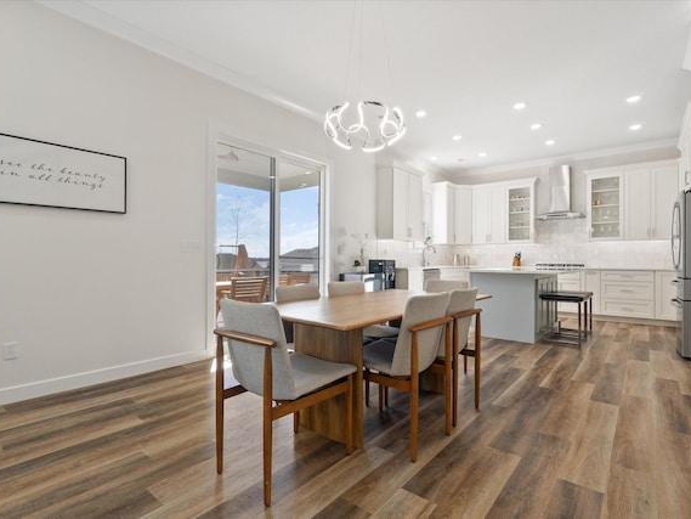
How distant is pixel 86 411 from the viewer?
251 centimetres

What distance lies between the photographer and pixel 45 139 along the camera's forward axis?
2.77m

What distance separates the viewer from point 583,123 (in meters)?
5.06

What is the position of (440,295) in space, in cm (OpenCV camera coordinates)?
(50, 19, 200)

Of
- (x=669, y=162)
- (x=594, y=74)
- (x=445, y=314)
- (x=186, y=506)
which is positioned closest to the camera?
(x=186, y=506)

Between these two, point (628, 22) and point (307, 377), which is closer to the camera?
point (307, 377)

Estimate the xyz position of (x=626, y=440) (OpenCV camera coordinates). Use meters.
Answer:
(1.55, 1.00, 2.06)

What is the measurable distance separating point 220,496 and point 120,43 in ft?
11.1

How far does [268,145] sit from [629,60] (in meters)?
3.63

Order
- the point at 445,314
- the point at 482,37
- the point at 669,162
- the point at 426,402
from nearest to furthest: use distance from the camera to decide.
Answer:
1. the point at 445,314
2. the point at 426,402
3. the point at 482,37
4. the point at 669,162

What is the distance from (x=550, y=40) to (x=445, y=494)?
11.5ft

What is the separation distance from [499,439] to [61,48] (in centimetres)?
397

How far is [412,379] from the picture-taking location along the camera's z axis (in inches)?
74.3

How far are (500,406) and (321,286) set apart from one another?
2.97 m

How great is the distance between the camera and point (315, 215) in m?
5.10

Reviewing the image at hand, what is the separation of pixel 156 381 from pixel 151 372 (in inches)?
10.2

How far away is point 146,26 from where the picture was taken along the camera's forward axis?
3.10m

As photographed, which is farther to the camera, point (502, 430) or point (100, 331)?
point (100, 331)

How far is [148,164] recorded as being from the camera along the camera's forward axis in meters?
3.32

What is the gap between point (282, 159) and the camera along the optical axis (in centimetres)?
460

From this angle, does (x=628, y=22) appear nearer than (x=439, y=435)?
No

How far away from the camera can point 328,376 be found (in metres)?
1.80

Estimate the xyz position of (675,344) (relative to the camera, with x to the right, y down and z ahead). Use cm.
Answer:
(376, 97, 424)
